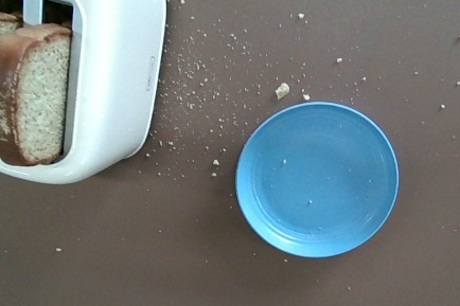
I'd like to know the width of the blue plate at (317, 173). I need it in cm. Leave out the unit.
19.6
